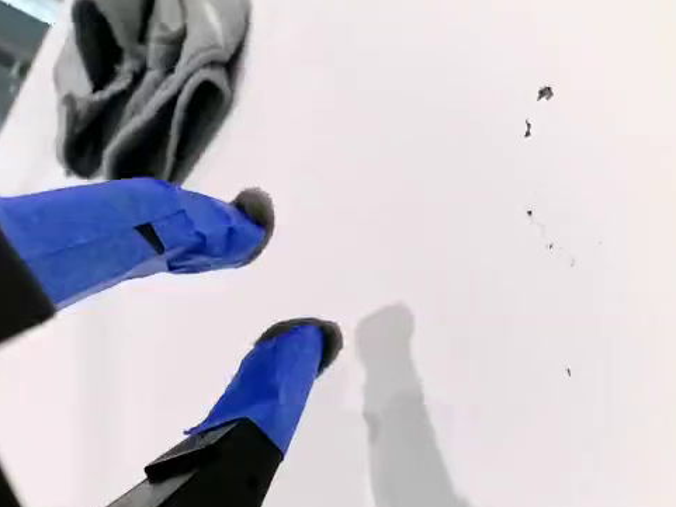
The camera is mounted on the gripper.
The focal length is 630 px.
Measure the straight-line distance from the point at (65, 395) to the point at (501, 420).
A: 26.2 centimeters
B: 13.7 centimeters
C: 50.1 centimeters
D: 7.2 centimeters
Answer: A
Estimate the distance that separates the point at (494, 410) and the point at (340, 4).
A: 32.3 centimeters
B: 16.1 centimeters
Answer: B
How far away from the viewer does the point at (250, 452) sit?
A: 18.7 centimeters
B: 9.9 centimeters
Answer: B
